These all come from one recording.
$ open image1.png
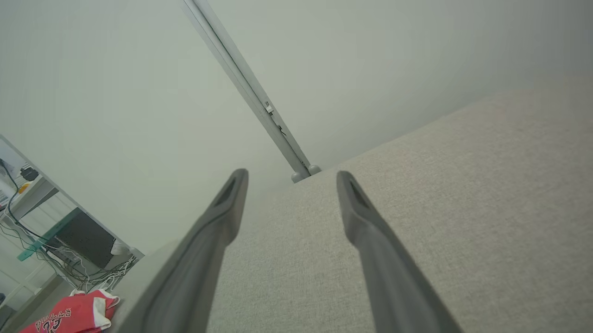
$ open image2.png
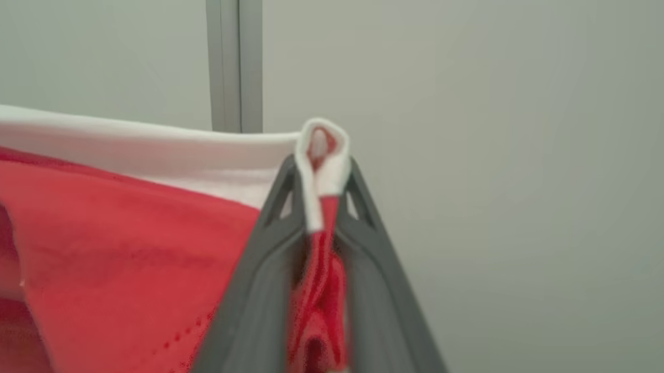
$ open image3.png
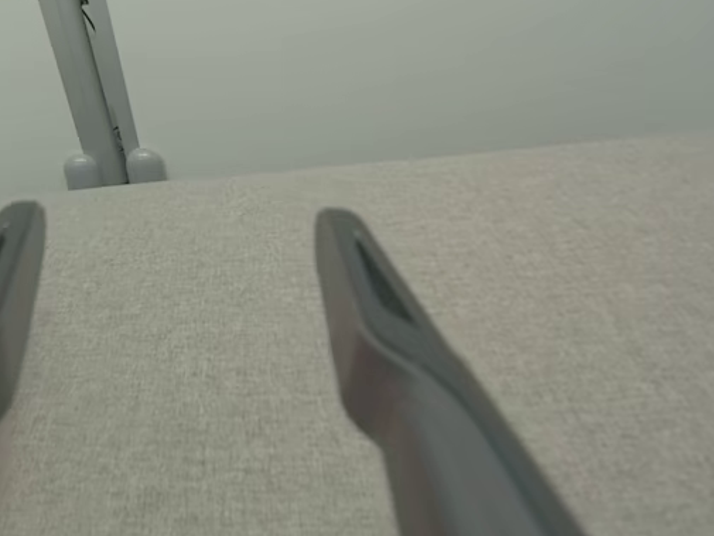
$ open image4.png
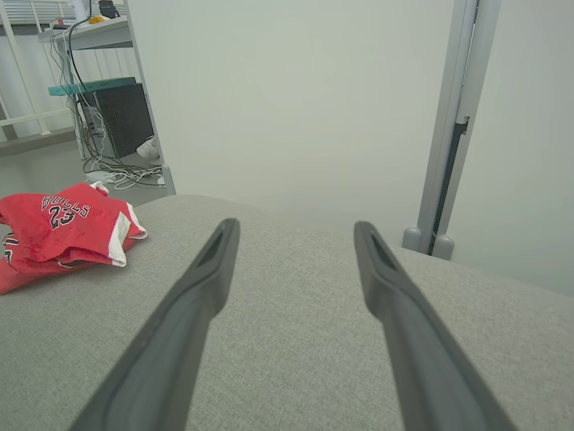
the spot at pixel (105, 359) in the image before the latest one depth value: 26.7 centimeters
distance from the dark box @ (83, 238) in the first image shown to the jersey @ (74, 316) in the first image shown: 187.6 centimeters
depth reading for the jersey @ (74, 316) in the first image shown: 39.0 centimeters
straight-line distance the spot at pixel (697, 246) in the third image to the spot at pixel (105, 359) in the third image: 24.9 centimeters
